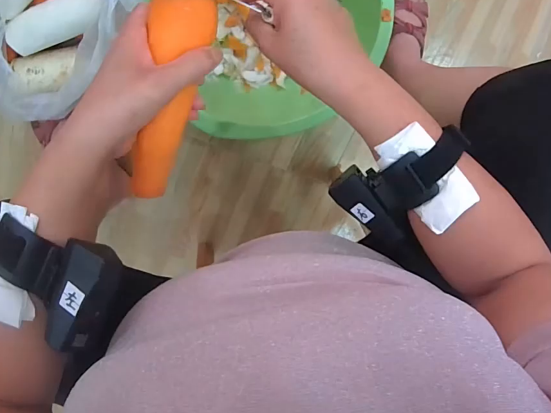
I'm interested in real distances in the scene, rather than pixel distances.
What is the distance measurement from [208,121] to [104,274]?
1.102 ft

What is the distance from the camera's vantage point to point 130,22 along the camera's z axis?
0.826 ft

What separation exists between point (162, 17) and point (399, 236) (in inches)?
9.67

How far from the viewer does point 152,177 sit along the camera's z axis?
29.3cm

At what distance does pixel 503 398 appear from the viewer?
13.2cm

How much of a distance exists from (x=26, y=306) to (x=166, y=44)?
19.2 cm

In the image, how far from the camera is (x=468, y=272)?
268 millimetres

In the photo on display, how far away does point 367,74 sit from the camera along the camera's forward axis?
261 millimetres

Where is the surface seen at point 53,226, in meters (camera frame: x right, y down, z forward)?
(-0.137, 0.014, 0.216)

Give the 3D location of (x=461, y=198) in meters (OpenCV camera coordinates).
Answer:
(0.125, -0.004, 0.249)

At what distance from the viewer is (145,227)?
703mm

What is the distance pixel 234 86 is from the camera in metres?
0.59

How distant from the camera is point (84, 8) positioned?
0.45 m

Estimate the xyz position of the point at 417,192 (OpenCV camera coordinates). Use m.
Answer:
(0.099, -0.010, 0.266)

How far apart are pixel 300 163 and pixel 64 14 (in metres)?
0.47

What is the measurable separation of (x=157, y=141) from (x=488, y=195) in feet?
0.80

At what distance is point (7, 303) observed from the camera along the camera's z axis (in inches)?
7.35
